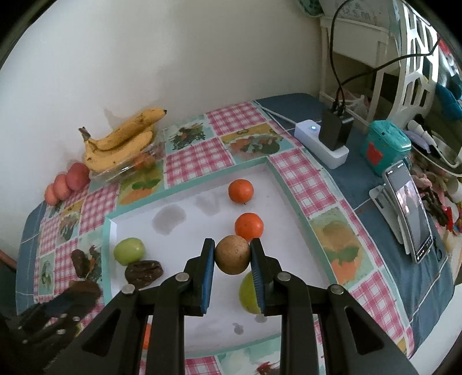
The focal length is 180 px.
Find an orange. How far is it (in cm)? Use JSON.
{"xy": [249, 224], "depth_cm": 20.3}
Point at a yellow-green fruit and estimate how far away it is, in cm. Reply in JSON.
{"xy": [247, 297], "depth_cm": 15.9}
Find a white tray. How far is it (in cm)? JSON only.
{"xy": [227, 327], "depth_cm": 16.7}
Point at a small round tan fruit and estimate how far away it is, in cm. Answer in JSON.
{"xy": [231, 250], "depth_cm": 10.6}
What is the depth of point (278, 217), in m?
0.233
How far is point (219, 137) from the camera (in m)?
0.364
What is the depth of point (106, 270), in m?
0.202
